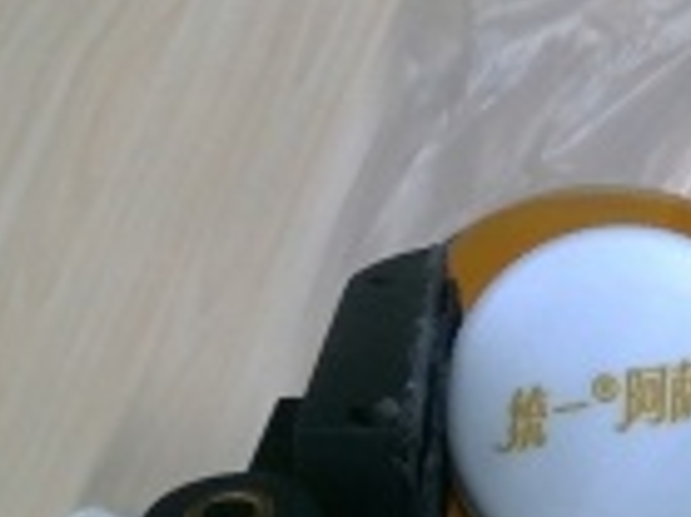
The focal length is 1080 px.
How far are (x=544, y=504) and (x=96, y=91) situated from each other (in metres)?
0.412

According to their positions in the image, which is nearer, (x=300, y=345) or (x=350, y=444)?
(x=350, y=444)

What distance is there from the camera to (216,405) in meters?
0.427

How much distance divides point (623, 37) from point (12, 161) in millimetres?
264

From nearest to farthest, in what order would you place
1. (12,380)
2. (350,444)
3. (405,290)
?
(350,444) → (405,290) → (12,380)

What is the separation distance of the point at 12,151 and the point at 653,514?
1.404ft

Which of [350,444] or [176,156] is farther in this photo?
[176,156]

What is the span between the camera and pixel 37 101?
47.9 centimetres

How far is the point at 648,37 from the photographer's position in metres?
0.343

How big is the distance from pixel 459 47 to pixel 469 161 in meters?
0.037

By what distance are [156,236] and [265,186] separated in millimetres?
48

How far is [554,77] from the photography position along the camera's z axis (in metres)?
0.345

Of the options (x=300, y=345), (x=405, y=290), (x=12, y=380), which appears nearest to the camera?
(x=405, y=290)

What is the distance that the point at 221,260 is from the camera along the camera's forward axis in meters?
0.439

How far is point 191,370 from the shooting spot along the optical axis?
433 mm

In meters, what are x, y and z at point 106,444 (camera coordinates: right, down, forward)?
(-0.090, 0.072, 0.436)

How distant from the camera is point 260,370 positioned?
42.5 centimetres

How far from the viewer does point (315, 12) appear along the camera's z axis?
1.481 ft

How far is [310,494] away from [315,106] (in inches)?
14.82

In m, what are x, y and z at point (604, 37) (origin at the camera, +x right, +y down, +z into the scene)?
(0.084, -0.072, 0.344)

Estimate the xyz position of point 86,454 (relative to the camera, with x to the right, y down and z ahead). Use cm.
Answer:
(-9.7, 7.6, 43.8)

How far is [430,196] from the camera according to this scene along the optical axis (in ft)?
1.322
